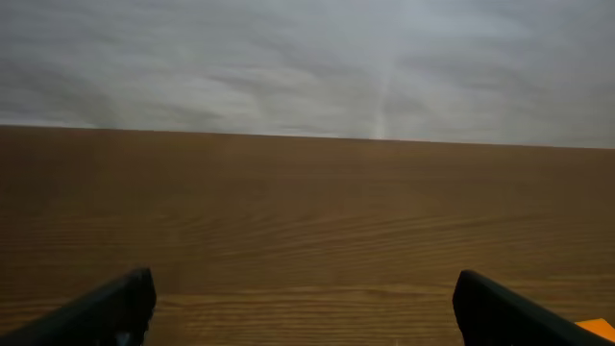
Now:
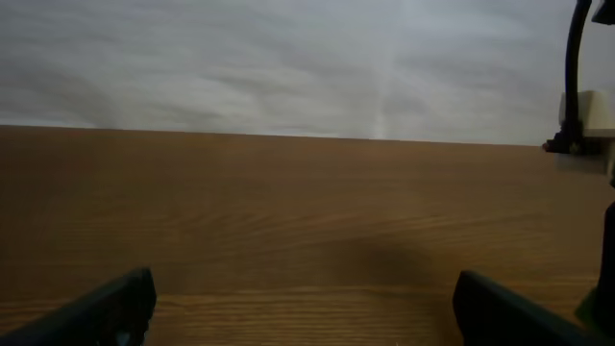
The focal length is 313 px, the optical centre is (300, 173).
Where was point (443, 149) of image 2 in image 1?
[443, 149]
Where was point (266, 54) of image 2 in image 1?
[266, 54]
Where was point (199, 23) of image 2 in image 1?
[199, 23]
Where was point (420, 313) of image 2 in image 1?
[420, 313]
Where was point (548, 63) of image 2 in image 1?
[547, 64]
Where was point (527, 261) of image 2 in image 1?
[527, 261]
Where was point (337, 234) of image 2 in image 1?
[337, 234]
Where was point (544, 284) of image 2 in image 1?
[544, 284]
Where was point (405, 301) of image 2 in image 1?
[406, 301]
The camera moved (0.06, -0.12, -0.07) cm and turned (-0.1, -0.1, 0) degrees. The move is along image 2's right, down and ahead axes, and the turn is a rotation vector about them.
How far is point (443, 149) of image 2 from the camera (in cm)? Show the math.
Same point in image 1: (443, 149)
Lens distortion: small
With the camera's turn undone = (443, 149) rotated by (0.1, 0.1, 0) degrees = (444, 148)
Shift in x = 444 - 443 = 1 px, too small to triangulate
Depth by eye ≈ 65.9 cm
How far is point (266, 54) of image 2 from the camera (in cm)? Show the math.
Same point in image 1: (266, 54)
Lens distortion: small
With the camera's turn undone = (266, 54) rotated by (0.1, 0.1, 0) degrees = (267, 53)
Shift in x = 267 - 266 = 1 px, too small to triangulate
Depth by eye ≈ 57.1 cm
